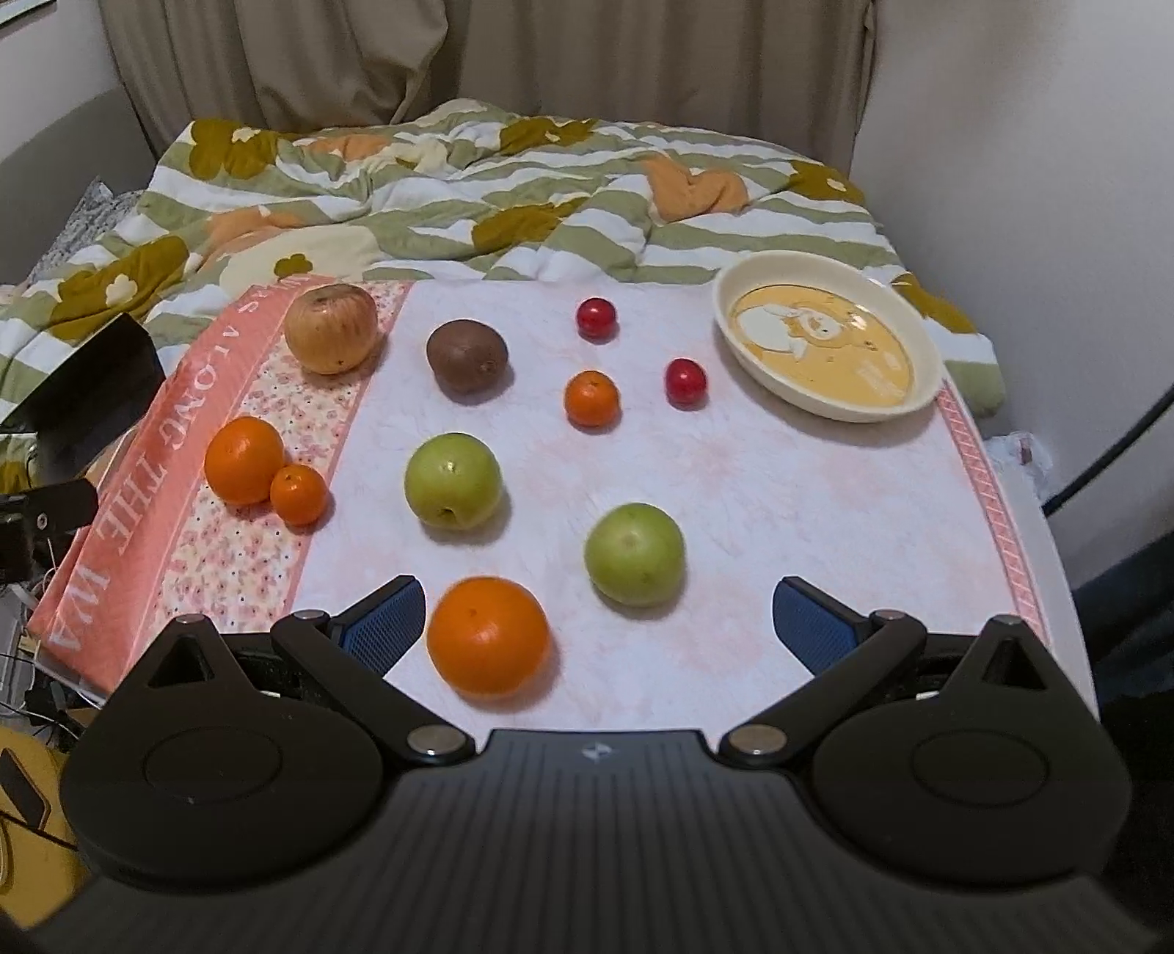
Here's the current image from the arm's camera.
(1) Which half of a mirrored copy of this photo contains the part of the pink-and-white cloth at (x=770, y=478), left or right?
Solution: left
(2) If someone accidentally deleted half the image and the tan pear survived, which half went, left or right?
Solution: right
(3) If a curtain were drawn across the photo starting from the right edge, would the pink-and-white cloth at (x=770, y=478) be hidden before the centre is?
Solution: yes
